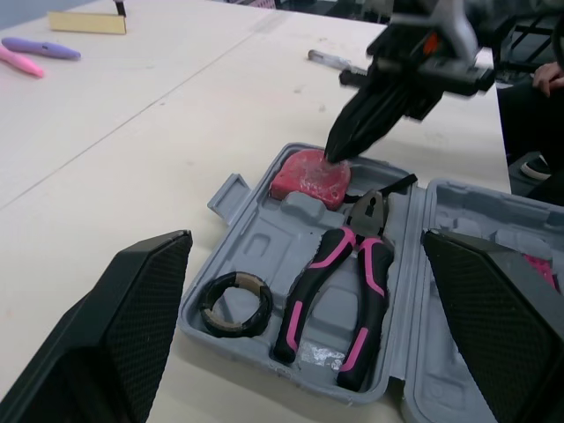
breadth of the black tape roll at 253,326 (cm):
4.2
